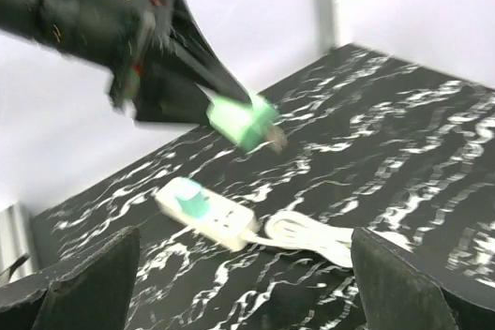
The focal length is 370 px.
| gap fingertips the teal plug @ (247, 125) | 15 centimeters |
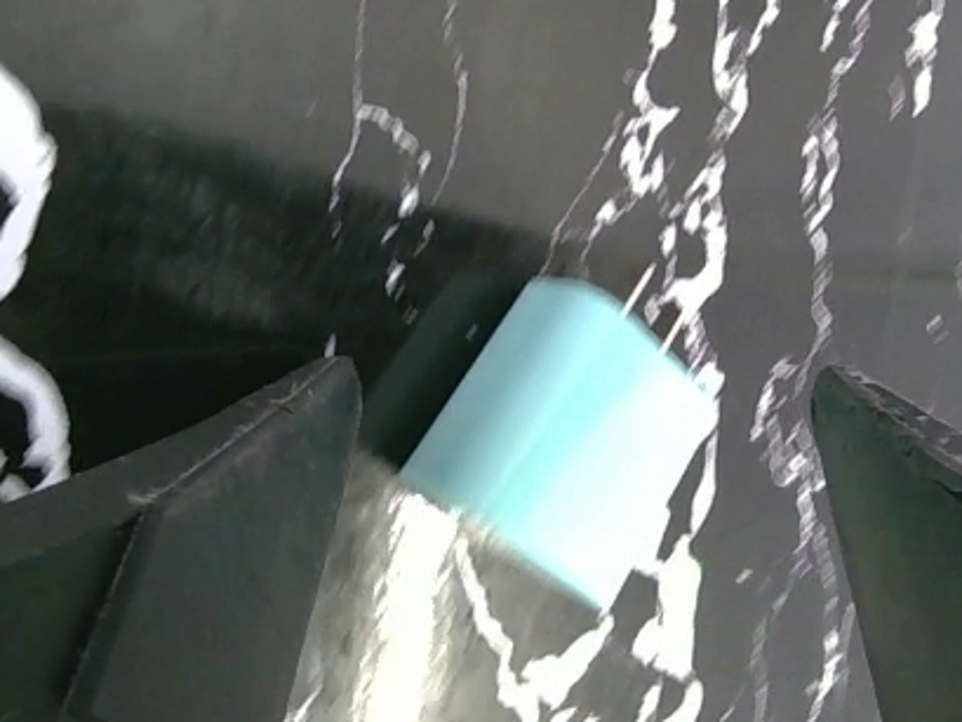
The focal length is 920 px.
| gap fingertips the teal plug | 1 centimeter |
